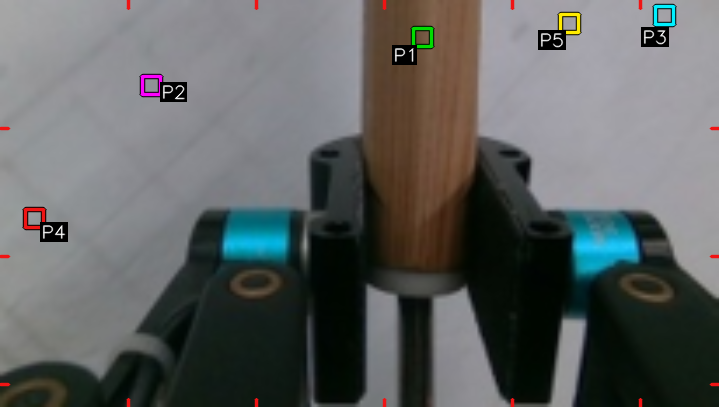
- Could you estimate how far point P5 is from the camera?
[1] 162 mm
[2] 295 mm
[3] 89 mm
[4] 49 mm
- [1] 162 mm
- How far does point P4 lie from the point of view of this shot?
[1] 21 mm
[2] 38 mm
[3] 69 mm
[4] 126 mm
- [4] 126 mm
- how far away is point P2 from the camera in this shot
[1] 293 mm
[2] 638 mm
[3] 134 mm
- [3] 134 mm
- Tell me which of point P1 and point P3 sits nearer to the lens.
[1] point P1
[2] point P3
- [1] point P1
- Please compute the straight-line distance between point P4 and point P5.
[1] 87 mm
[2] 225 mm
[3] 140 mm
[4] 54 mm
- [3] 140 mm
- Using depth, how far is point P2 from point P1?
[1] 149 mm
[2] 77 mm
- [2] 77 mm
